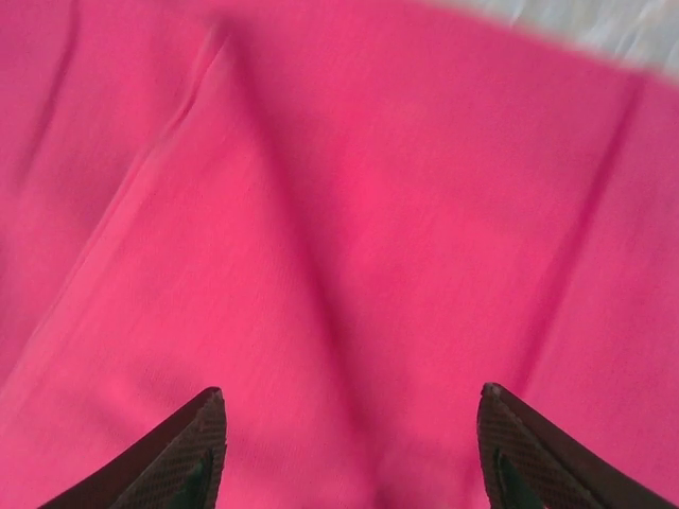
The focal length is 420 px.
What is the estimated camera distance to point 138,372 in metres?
0.196

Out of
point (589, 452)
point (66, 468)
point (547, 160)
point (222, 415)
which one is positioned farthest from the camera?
point (66, 468)

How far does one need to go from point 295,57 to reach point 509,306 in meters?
0.147

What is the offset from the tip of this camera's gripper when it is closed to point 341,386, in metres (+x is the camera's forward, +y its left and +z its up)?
(0.094, 0.003, -0.024)

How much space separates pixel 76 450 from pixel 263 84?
197mm

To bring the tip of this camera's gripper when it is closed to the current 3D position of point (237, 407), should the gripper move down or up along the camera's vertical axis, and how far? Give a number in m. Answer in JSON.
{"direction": "down", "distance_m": 0.035}

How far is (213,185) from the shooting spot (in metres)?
0.188

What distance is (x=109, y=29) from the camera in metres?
0.193

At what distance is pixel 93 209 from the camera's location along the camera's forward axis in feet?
0.639

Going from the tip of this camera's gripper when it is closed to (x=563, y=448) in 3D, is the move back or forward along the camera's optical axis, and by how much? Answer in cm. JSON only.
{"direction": "back", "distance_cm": 3.1}

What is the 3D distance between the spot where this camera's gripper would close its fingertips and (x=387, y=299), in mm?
95

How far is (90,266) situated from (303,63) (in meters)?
0.138

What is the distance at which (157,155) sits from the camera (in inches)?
7.52

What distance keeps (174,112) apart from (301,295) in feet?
0.335

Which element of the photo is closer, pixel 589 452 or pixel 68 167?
pixel 589 452

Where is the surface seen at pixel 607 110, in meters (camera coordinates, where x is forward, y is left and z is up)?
(0.178, -0.113, 0.063)

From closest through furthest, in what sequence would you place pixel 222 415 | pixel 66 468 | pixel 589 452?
1. pixel 589 452
2. pixel 222 415
3. pixel 66 468

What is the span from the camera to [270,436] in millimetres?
192

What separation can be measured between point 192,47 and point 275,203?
0.082m

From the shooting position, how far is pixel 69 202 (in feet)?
0.643

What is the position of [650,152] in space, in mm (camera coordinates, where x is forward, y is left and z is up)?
(178, -132, 45)

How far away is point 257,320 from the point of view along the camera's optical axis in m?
0.189

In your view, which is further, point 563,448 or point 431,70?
point 431,70

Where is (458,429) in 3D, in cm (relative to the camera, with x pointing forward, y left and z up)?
(18.8, -5.2, -7.9)

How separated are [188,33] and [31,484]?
0.231m

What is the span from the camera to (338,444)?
18.9 cm
